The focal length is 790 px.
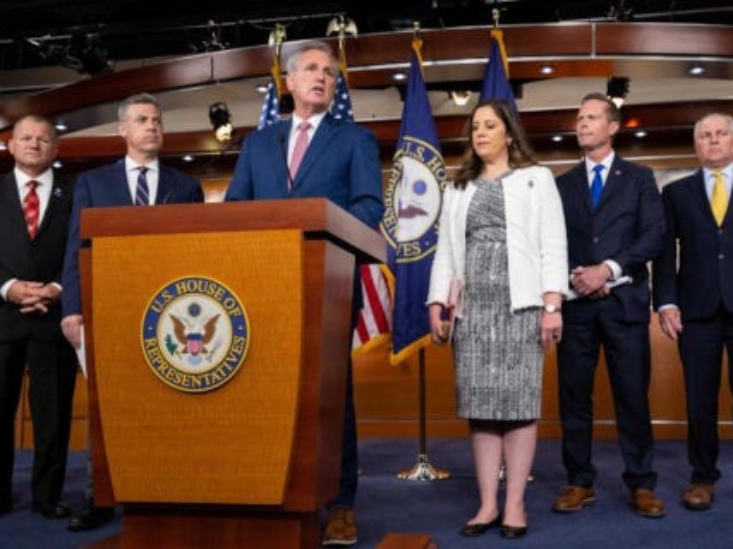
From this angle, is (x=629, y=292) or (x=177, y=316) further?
(x=629, y=292)

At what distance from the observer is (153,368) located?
1.79 meters

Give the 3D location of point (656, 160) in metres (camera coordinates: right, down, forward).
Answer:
(2.48, -0.98, 6.57)

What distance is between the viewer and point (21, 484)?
13.9 feet

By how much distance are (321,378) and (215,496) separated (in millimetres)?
347

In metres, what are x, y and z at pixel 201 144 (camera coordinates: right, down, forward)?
(-1.44, -1.13, 7.02)

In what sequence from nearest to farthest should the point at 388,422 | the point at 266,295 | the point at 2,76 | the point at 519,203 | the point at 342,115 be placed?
the point at 266,295 < the point at 519,203 < the point at 342,115 < the point at 388,422 < the point at 2,76

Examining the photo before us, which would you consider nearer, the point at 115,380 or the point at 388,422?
the point at 115,380

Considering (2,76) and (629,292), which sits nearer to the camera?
(629,292)

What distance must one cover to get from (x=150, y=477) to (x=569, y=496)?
191 centimetres

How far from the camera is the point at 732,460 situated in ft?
15.3

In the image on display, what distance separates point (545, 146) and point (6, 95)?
6.32m

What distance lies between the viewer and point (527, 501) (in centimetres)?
339

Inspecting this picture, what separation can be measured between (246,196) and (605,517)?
1.81 meters

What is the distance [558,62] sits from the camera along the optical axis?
4.92 metres

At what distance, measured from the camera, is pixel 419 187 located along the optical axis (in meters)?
4.40

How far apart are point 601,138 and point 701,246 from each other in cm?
63

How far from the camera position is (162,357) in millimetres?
1779

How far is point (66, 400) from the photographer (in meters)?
3.28

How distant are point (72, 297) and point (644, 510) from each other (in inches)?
88.0

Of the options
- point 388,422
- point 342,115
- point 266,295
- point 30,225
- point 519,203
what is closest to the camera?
point 266,295

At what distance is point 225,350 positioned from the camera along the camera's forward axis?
5.71 ft

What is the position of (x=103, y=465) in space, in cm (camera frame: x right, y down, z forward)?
(-61, 45, 190)
